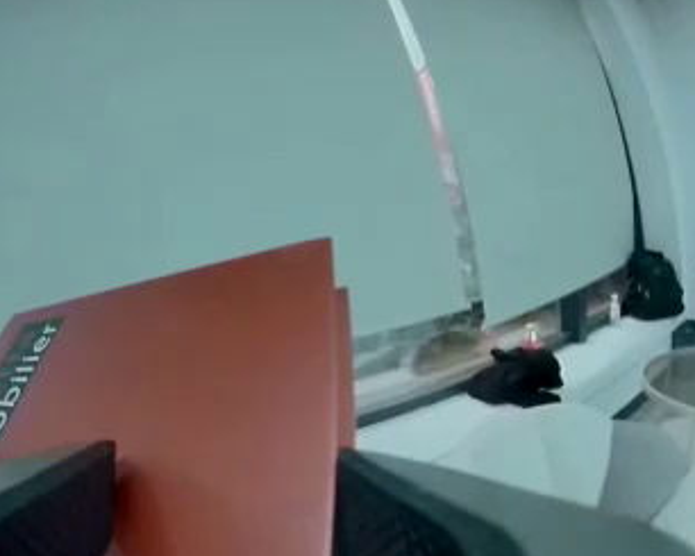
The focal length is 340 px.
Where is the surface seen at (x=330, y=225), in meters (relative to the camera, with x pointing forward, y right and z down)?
(1.080, -0.049, -0.162)

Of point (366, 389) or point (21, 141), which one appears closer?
point (21, 141)

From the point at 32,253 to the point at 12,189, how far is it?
21.3 cm

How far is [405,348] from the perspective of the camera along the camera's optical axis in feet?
4.563

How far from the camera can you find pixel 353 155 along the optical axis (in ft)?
3.677

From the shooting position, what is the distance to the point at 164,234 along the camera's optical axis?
0.859 meters

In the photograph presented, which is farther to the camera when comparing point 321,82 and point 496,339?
point 496,339

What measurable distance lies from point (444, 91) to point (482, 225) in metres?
0.529

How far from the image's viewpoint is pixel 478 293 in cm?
131.8

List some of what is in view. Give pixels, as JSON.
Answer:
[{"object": "book", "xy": [201, 425]}]

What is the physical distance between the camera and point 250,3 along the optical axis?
97.9cm

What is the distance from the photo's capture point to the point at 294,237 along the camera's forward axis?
3.371ft

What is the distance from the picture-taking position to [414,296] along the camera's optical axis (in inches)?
47.88

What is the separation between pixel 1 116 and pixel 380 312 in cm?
138.3

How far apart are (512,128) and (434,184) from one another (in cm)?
55.7

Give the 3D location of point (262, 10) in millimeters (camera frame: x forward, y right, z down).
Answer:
(996, -226, -936)

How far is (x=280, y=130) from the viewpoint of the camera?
3.326 ft

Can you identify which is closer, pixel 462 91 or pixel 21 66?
pixel 21 66
